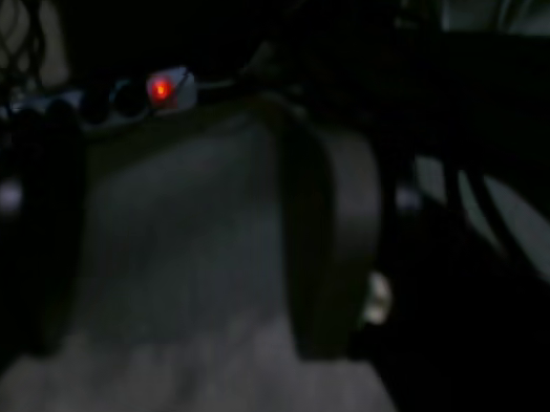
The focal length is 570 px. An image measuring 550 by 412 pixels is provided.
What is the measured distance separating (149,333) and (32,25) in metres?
0.460

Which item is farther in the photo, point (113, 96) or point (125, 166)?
point (125, 166)

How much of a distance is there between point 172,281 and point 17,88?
341mm

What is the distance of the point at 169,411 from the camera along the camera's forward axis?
0.857 metres

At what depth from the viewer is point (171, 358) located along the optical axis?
84.3 centimetres

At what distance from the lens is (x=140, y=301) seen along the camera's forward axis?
819 millimetres

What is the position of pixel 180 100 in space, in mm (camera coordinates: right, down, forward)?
(-112, -123, 652)

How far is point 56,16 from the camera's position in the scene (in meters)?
0.659

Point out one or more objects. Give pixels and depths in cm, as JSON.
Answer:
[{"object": "lit red switch", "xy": [161, 88], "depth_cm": 64.6}]

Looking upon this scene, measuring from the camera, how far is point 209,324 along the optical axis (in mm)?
837

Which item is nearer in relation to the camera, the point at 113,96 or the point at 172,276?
the point at 113,96

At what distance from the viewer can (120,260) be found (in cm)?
80.1

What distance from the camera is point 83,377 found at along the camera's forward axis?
835 mm

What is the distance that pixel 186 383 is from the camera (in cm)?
85.2

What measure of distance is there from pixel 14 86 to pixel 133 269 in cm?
30.4

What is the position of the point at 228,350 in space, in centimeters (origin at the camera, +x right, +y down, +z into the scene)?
(-7.2, 21.3, 84.7)

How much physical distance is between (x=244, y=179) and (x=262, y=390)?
12.57 inches
